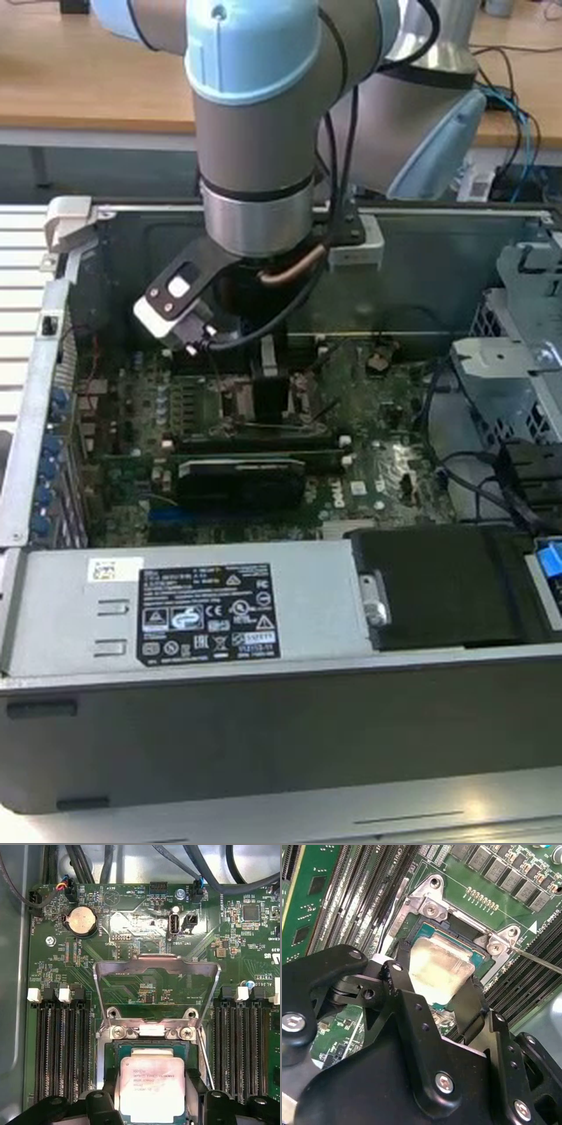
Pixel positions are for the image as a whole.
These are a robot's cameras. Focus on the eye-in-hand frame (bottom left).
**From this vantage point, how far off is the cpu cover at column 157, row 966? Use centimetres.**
10.8 cm

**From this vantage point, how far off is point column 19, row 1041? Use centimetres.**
15.8 cm

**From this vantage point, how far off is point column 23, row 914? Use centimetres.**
16.5 cm

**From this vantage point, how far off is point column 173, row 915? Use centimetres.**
15.7 cm

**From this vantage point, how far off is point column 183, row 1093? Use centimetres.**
15.4 cm

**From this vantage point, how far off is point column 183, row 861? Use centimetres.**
18.8 cm

